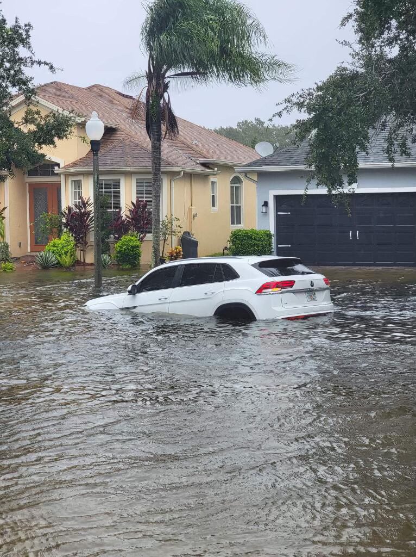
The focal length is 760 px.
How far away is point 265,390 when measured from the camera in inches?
328

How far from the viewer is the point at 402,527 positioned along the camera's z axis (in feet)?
15.3

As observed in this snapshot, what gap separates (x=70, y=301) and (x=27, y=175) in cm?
1489

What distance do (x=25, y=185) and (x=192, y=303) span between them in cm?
1941

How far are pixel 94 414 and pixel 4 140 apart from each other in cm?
1698

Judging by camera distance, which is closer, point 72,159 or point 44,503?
point 44,503

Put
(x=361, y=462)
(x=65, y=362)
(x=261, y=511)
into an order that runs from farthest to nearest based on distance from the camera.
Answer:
(x=65, y=362), (x=361, y=462), (x=261, y=511)

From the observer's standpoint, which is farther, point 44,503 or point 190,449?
point 190,449

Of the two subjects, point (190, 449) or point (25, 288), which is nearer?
point (190, 449)

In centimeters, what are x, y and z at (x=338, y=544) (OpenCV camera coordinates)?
(76, 154, 441)

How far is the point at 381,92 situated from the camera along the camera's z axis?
1489cm

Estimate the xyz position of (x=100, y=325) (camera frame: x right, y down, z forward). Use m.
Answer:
(-1.88, 0.81, 13.25)

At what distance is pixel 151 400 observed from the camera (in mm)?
7996

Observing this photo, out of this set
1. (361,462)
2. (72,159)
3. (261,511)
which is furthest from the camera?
(72,159)

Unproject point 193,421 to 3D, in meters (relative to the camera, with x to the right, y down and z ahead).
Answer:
(-0.14, 1.34, 7.12)

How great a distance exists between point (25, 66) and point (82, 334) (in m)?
13.4

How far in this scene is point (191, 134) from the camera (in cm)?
3712

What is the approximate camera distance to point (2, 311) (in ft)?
51.5

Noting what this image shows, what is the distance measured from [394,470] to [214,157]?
2873cm

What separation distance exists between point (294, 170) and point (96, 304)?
13.4m

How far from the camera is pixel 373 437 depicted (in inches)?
259

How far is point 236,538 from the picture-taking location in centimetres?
449

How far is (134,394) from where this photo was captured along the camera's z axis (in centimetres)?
825
